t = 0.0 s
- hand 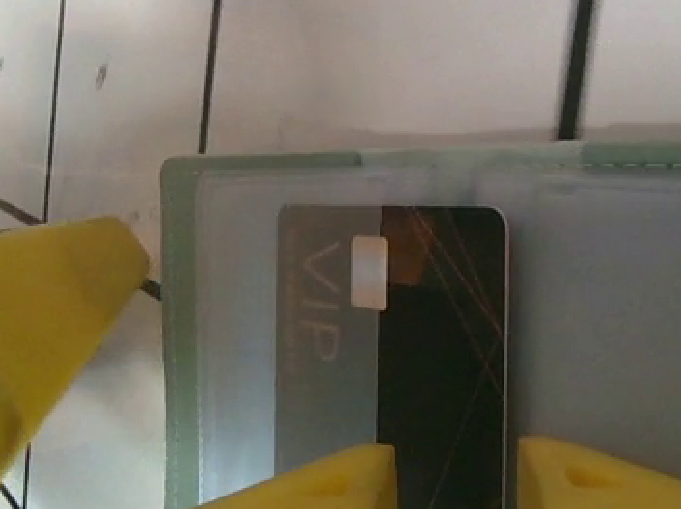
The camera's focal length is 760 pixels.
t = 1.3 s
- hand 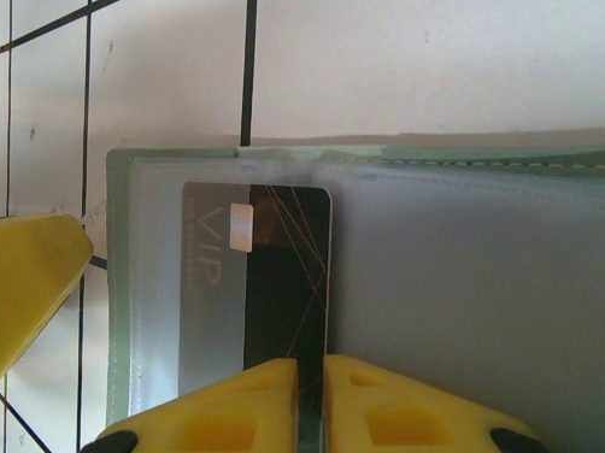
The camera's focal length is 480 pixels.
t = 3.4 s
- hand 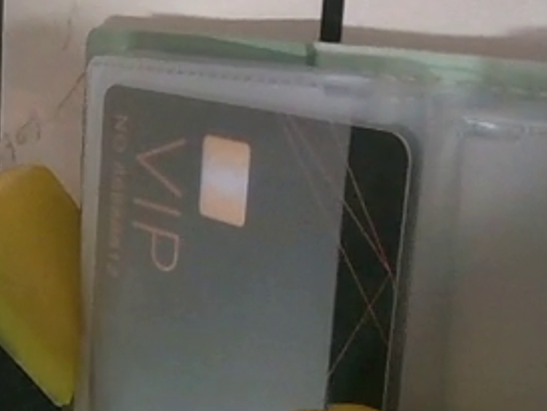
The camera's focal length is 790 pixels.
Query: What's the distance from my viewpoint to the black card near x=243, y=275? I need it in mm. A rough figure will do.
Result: 115 millimetres.
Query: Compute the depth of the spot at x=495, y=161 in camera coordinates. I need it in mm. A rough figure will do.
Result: 85 millimetres.
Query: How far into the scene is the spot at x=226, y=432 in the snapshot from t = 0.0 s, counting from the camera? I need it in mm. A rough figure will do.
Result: 162 millimetres.
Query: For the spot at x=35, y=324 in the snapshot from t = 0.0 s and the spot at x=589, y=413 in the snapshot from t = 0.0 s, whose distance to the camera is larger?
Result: The spot at x=35, y=324 in the snapshot from t = 0.0 s.
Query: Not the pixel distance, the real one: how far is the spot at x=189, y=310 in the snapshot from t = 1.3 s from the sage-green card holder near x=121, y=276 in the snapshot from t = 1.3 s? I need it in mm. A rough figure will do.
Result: 44 millimetres.
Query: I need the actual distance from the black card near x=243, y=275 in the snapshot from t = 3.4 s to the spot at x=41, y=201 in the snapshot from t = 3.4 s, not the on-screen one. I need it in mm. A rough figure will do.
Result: 42 millimetres.
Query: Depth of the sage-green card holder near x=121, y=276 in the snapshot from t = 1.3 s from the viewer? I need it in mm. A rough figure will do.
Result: 164 millimetres.
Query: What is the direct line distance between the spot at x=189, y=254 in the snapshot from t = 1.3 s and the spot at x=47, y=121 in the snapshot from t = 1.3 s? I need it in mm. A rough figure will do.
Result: 135 millimetres.
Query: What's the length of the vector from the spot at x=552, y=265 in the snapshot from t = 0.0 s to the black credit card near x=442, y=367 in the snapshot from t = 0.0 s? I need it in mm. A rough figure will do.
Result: 23 millimetres.
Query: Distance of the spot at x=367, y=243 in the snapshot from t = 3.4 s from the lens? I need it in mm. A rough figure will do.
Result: 99 millimetres.
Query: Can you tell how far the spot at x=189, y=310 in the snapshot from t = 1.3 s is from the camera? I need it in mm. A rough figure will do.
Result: 134 millimetres.
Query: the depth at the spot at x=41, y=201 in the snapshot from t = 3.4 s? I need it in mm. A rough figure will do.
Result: 136 millimetres.
